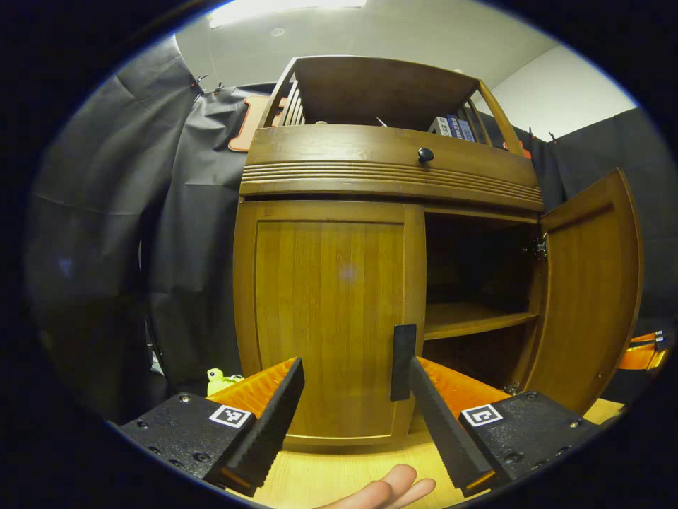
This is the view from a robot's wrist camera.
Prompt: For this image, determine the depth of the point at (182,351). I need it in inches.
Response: 19.8 in.

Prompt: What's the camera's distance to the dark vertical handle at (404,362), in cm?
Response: 25.5 cm.

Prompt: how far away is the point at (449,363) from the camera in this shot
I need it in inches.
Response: 24.6 in.

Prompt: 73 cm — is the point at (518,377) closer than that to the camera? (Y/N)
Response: Y.

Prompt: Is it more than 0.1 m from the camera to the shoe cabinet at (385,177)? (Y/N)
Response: Y.

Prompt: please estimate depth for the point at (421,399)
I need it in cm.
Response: 10.2 cm.

